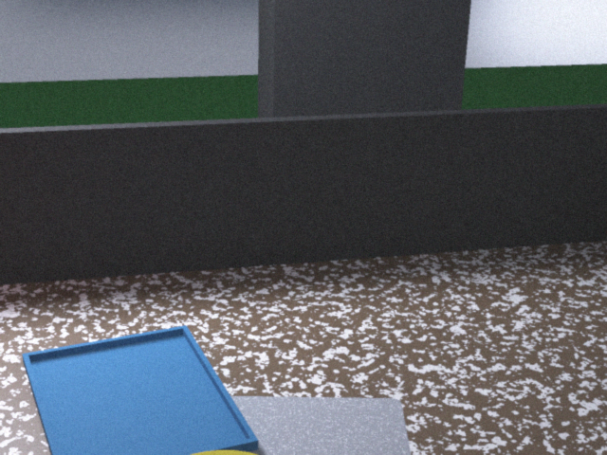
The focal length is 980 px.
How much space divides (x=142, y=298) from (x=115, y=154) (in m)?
0.207

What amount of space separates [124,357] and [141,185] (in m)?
0.283

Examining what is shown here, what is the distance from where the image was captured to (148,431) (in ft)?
3.598

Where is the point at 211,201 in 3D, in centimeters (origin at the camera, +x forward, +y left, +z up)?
(144.5, 13.5, 3.8)

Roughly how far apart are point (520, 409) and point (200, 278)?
1.724 ft

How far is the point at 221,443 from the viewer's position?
1081 mm

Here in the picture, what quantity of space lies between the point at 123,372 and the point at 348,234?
17.92 inches

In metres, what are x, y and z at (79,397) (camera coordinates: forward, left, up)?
(1.156, 0.264, -0.201)

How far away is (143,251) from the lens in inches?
57.16

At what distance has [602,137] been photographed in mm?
1550

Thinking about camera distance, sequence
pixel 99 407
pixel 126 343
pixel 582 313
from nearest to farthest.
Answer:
pixel 99 407, pixel 126 343, pixel 582 313

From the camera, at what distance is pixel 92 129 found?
136.2 cm

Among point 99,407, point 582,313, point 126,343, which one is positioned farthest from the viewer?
point 582,313

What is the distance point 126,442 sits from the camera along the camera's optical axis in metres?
1.078

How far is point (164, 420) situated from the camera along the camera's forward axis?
111.8 centimetres

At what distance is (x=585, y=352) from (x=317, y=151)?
0.475 metres

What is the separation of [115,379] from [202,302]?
0.747ft

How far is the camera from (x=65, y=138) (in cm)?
135.9

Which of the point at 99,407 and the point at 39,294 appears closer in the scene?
the point at 99,407

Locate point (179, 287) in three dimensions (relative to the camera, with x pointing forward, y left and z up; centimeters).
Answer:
(143.1, 18.1, -8.8)

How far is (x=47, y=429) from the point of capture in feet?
3.541

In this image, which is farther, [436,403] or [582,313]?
[582,313]
